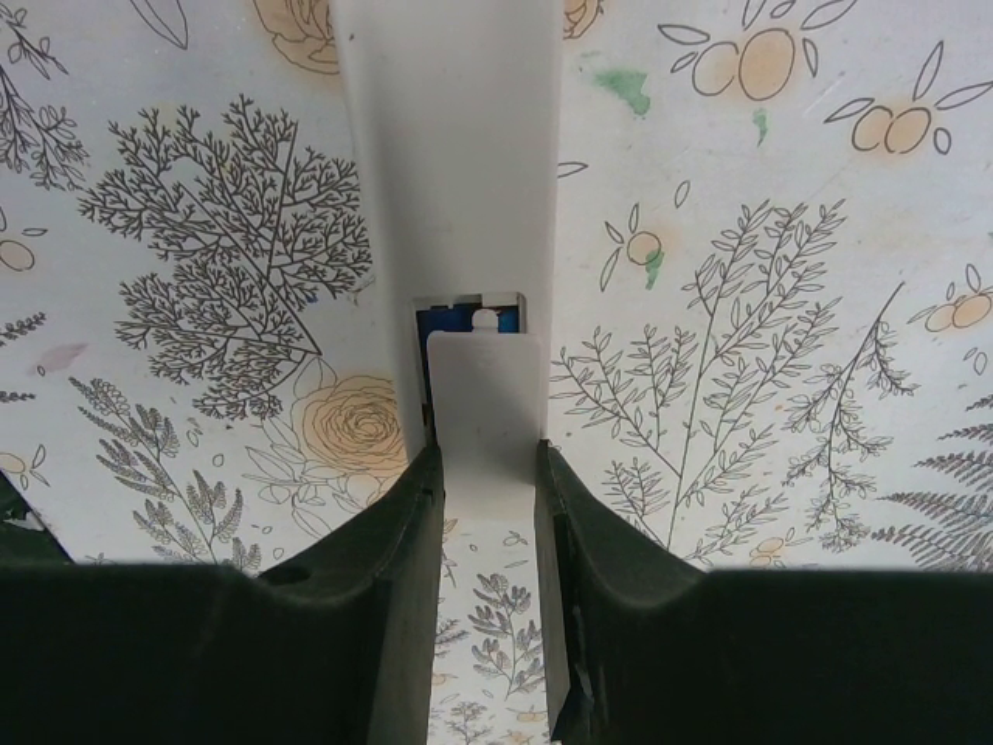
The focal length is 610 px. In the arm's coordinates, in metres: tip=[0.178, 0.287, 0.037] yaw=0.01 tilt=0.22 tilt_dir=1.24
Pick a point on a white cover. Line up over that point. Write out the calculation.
White cover: at (484, 404)
Where the gripper would land: (491, 457)
Gap right in the picture ≈ -0.002 m
Gap up in the picture ≈ 0.018 m
Picture right, in the arm's axes = (cos(yaw), sin(yaw)) = (cos(0.01), sin(0.01)) = (1.000, 0.010)
Picture up, in the arm's axes = (-sin(yaw), cos(yaw)) = (-0.010, 1.000)
Move = gap right * picture right + gap up * picture up = -0.002 * (1.000, 0.010) + 0.018 * (-0.010, 1.000) = (-0.002, 0.018) m
New position = tip + move = (0.178, 0.287) + (-0.002, 0.018) = (0.176, 0.305) m
Length of the move = sqrt((-0.002)^2 + 0.018^2) = 0.018 m
Lined up already (within 0.02 m)? 0.018 < 0.02, so yes
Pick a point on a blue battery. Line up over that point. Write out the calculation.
Blue battery: at (450, 318)
Where the gripper would land: (491, 457)
Gap right in the picture ≈ -0.008 m
Gap up in the picture ≈ 0.040 m
Picture right, in the arm's axes = (cos(yaw), sin(yaw)) = (cos(0.01), sin(0.01)) = (1.000, 0.010)
Picture up, in the arm's axes = (-sin(yaw), cos(yaw)) = (-0.010, 1.000)
Move = gap right * picture right + gap up * picture up = -0.008 * (1.000, 0.010) + 0.040 * (-0.010, 1.000) = (-0.008, 0.040) m
New position = tip + move = (0.178, 0.287) + (-0.008, 0.040) = (0.170, 0.327) m
Length of the move = sqrt((-0.008)^2 + 0.040^2) = 0.041 m
Lined up already (within 0.02 m)? 0.041 >= 0.02, so no
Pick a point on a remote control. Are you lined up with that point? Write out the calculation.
Remote control: at (450, 140)
Where the gripper would land: (491, 457)
Gap right in the picture ≈ -0.006 m
Gap up in the picture ≈ 0.076 m
Picture right, in the arm's axes = (cos(yaw), sin(yaw)) = (cos(0.01), sin(0.01)) = (1.000, 0.010)
Picture up, in the arm's axes = (-sin(yaw), cos(yaw)) = (-0.010, 1.000)
Move = gap right * picture right + gap up * picture up = -0.006 * (1.000, 0.010) + 0.076 * (-0.010, 1.000) = (-0.007, 0.076) m
New position = tip + move = (0.178, 0.287) + (-0.007, 0.076) = (0.171, 0.363) m
Length of the move = sqrt((-0.007)^2 + 0.076^2) = 0.076 m
Lined up (within 0.02 m)? 0.076 >= 0.02, so no
